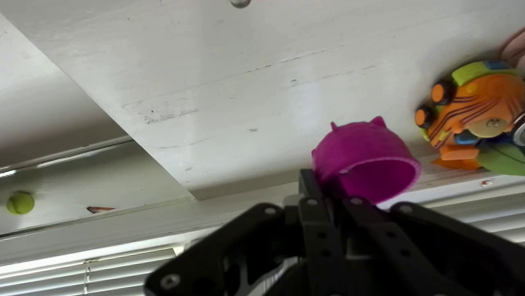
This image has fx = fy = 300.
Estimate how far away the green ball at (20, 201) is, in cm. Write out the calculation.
Actual span ≈ 6.8 cm
Edges: (20, 190), (20, 215)
Apparent span = 215 - 190 = 25 px
Distance from the camera = focal length × actual span / apparent span = 300 × 6.8 / 25 = 81.6 cm
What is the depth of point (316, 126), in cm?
41.0
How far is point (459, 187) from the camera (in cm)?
45.0
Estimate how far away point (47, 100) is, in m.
0.60
